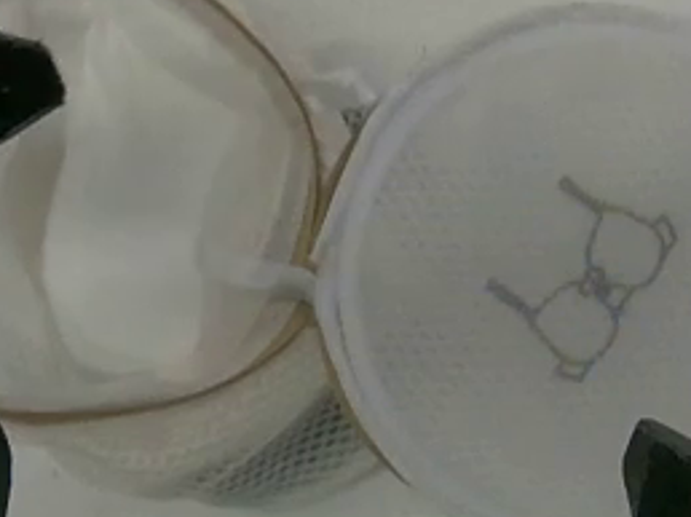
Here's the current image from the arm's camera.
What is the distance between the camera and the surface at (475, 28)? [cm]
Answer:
37.4
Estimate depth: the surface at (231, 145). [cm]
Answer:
31.1
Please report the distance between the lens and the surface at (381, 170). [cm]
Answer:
29.6
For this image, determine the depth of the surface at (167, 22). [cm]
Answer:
31.6
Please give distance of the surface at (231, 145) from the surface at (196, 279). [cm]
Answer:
4.1
